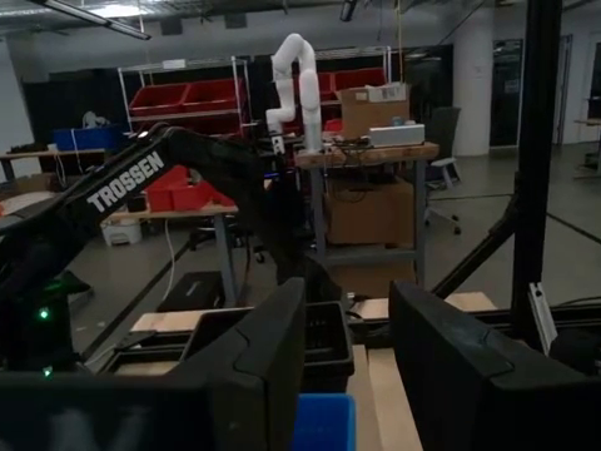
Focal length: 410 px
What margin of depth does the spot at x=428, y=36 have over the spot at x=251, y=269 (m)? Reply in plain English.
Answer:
It's 1.93 metres deeper.
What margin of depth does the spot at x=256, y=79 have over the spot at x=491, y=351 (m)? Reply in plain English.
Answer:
It's 4.24 metres deeper.
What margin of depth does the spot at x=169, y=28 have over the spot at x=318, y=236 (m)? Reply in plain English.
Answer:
It's 2.88 metres deeper.
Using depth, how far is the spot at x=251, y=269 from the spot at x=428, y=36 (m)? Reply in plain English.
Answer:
The distance is about 4.01 metres.
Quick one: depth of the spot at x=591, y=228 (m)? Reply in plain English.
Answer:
Estimated at 3.37 metres.
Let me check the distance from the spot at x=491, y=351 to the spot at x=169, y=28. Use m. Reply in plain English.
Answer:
Close to 6.02 metres.
